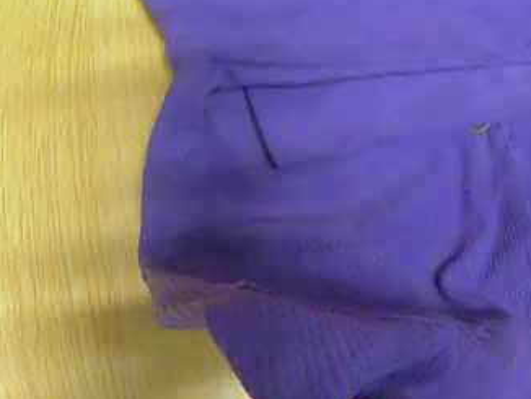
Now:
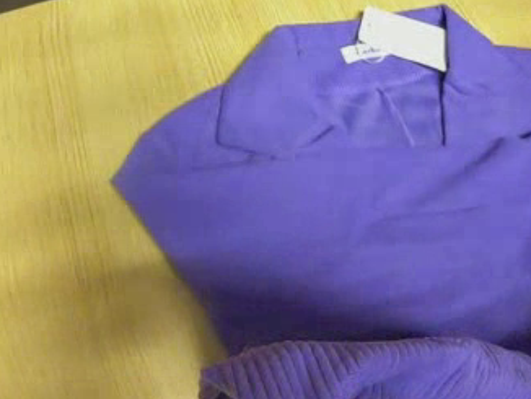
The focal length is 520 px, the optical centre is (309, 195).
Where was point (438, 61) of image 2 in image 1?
out of view
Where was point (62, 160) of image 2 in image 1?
out of view
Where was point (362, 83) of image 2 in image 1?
out of view
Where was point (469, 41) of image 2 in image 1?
out of view
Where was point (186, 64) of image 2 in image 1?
out of view
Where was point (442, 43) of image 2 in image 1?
out of view
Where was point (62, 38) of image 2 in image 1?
out of view
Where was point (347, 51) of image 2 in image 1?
out of view
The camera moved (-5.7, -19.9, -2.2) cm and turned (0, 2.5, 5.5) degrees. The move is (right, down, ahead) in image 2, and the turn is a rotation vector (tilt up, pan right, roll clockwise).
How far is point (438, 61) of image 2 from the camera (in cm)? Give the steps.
In image 1: out of view, so can't triangulate
Depth by eye ~ 46.9 cm
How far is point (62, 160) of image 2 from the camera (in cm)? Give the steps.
In image 1: out of view, so can't triangulate
Depth by eye ~ 40.0 cm
